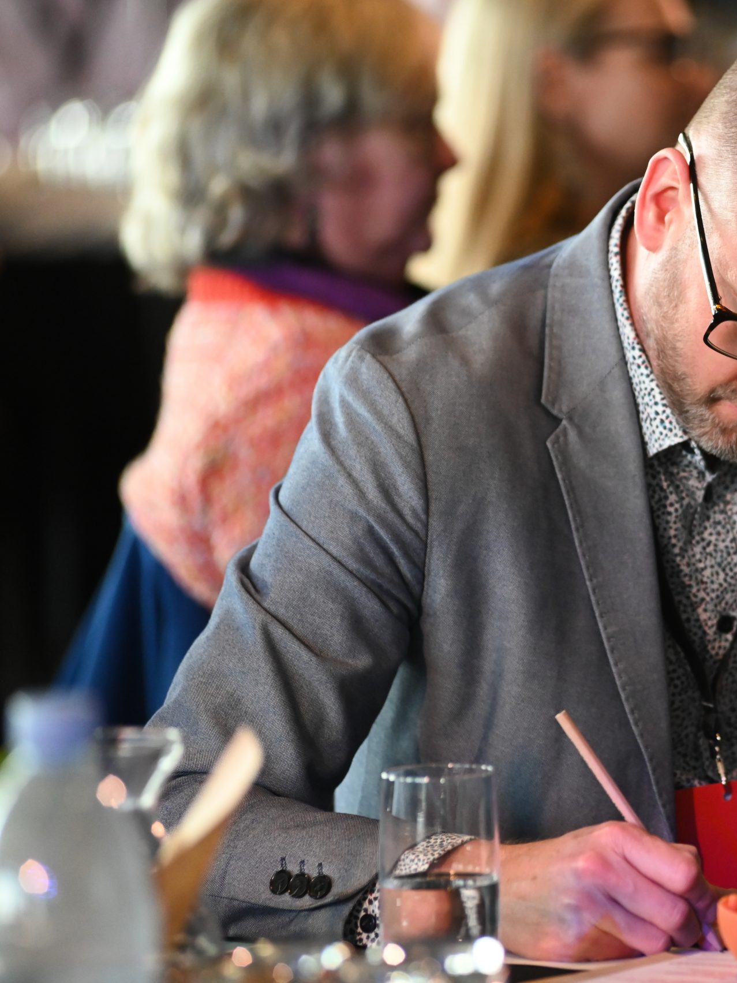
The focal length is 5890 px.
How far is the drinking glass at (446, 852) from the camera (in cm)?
343.2
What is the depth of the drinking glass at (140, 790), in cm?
333.5
